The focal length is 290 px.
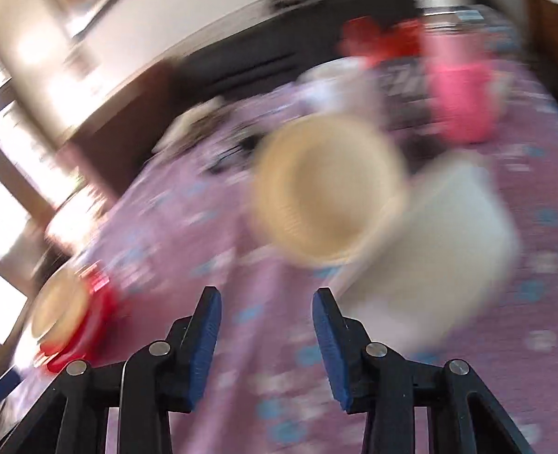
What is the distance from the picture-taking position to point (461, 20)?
0.195 metres

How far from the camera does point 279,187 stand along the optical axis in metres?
0.301

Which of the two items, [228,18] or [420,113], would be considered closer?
[420,113]

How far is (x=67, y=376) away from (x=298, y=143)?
0.275 metres

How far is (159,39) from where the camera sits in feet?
5.172

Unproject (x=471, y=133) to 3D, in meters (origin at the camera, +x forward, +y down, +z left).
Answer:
(0.287, -0.116, -0.245)

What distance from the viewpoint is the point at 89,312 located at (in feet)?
0.973

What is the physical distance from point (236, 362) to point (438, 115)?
13.82 inches

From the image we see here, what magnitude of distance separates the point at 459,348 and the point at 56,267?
334.6 centimetres

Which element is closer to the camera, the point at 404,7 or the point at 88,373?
the point at 88,373

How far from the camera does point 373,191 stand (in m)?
0.278

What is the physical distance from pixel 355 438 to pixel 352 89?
15.15 inches

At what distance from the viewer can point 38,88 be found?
2.052 meters

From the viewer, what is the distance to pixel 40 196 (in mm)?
2372

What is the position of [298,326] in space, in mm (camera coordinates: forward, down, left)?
(256, 93, -18)

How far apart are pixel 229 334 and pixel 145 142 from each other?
5.223 ft

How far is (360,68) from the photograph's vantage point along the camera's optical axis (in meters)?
0.329

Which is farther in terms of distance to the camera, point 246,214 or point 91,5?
point 91,5

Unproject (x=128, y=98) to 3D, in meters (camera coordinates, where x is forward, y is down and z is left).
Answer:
(1.405, -0.766, 0.891)

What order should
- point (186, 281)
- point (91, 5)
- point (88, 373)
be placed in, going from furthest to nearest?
point (91, 5) → point (186, 281) → point (88, 373)

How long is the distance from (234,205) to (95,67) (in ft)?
8.138

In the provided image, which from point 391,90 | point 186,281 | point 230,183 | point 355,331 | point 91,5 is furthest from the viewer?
point 91,5

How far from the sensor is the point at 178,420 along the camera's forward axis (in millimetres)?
226
